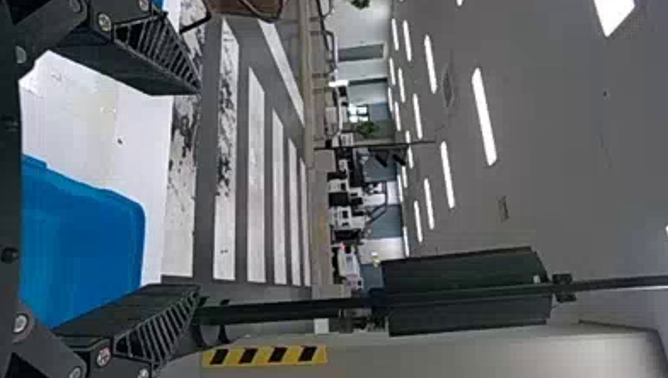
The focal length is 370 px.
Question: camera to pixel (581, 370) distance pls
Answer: Approximately 208.9 cm.

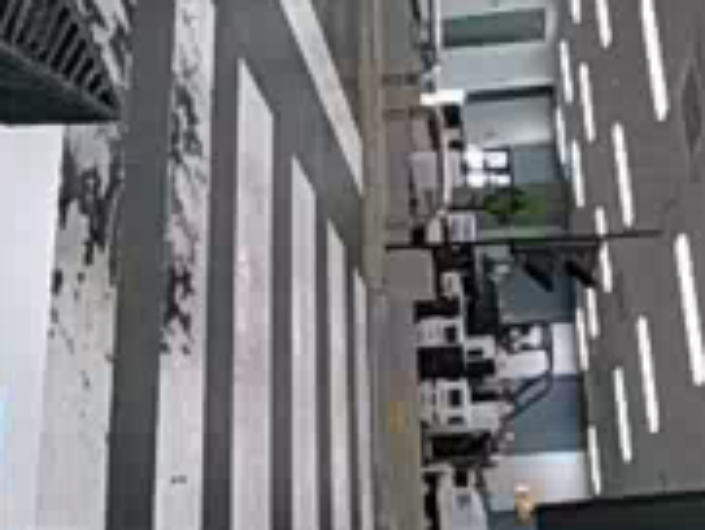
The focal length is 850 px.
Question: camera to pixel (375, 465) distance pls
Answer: Approximately 667.5 cm.

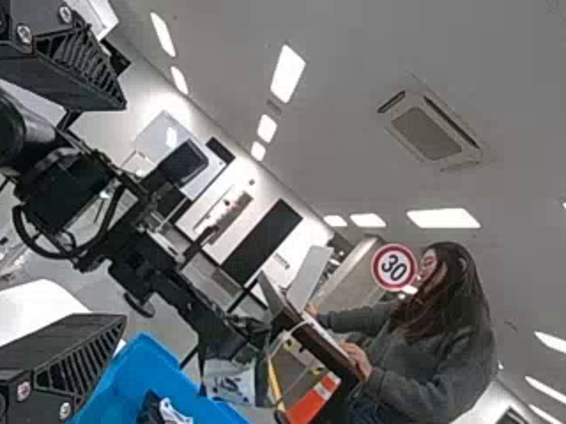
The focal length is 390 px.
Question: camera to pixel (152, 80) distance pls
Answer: Approximately 634.7 cm.

